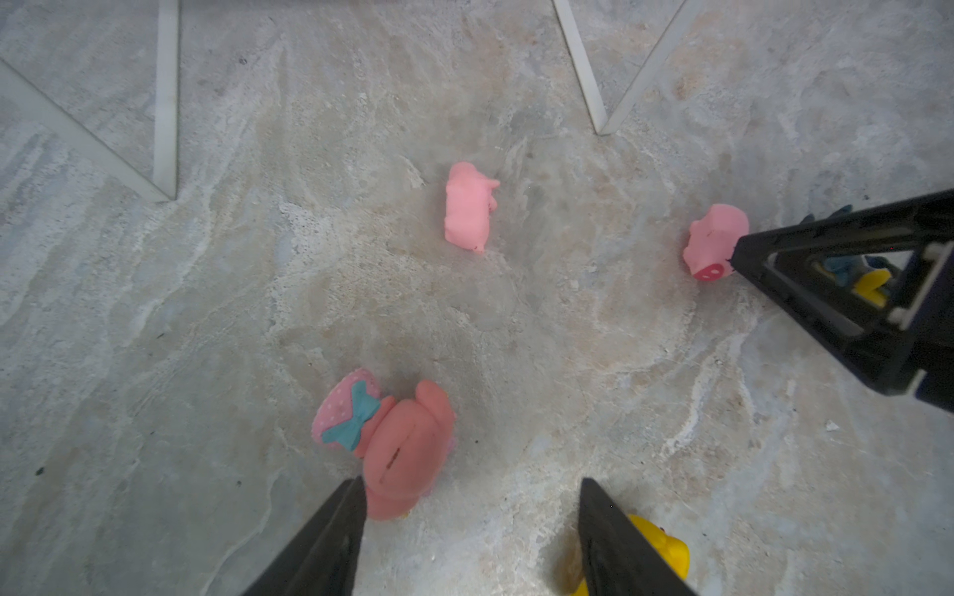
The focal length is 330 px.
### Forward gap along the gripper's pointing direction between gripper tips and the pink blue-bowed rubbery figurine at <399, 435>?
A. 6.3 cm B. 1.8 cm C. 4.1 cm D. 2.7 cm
C

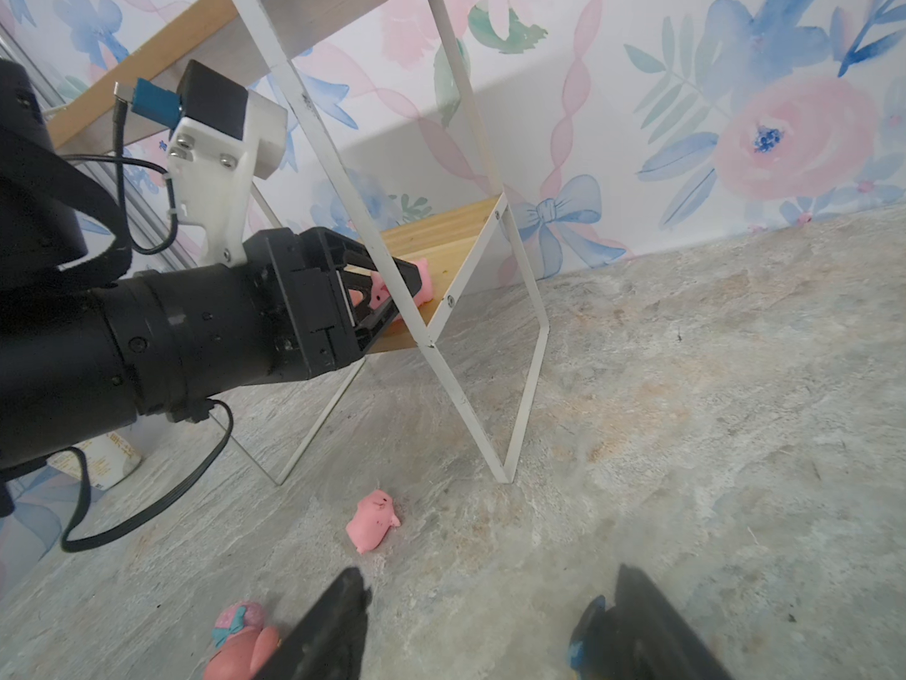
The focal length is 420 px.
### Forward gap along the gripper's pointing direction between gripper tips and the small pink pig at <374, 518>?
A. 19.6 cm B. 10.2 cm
A

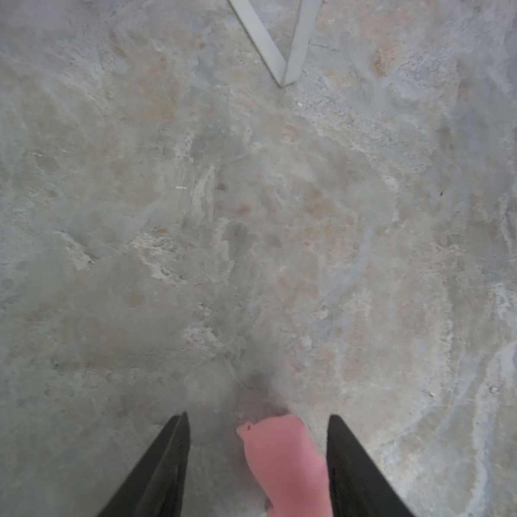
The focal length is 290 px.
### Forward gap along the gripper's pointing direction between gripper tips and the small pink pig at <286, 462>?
1.0 cm

